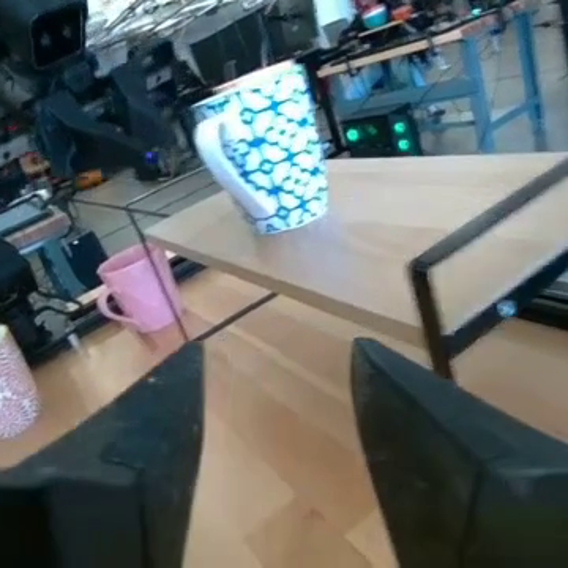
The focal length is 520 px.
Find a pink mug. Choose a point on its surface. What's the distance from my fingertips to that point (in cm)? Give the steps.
Where the fingertips would meet: pixel (278, 371), depth: about 10.9 cm
Pink mug: pixel (127, 275), depth: about 63.3 cm
Forward = object depth - fingertip depth = 63.3 - 10.9 = 52.4 cm
Right of the fingertips: about -13.5 cm
Down from the fingertips: about -2.9 cm
Total distance = sqrt(forward^2 + right^2 + down^2) = sqrt(52.4^2 + (-13.5)^2 + (-2.9)^2) = 54.2 cm
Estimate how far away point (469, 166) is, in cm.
36.1
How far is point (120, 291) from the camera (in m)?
0.645
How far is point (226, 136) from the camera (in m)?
0.348
